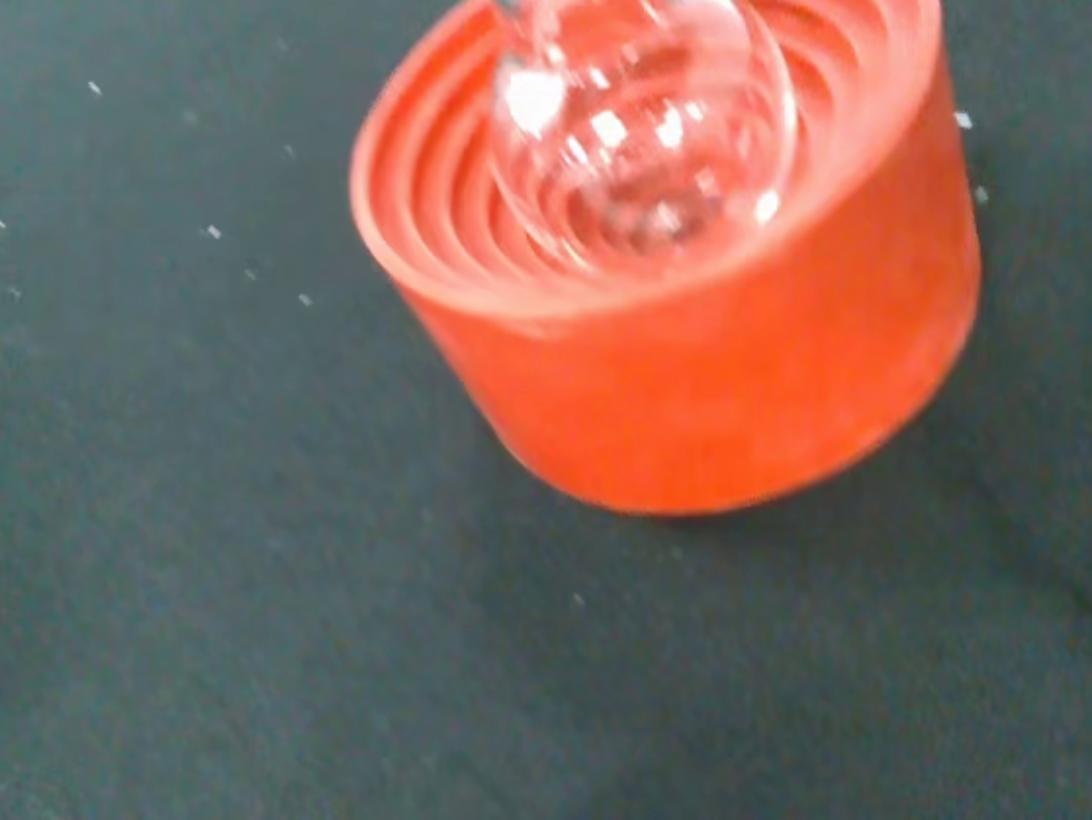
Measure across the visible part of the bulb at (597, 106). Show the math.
Actual size ~ 4.6 cm
Edges: (490, 137), (780, 54)
Apparent size = sqrt((780 - 490)**2 + (137 - 54)**2) = 302 px
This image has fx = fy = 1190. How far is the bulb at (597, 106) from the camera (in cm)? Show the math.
Depth = focal length * actual size / apparent size = 1190 * 4.6 / 302 = 18.1 cm
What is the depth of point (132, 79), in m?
0.35
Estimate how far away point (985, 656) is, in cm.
16.3
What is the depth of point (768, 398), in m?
0.17
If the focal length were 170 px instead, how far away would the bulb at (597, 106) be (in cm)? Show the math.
Depth = focal length * actual size / apparent size = 170 * 4.6 / 302 = 2.6 cm
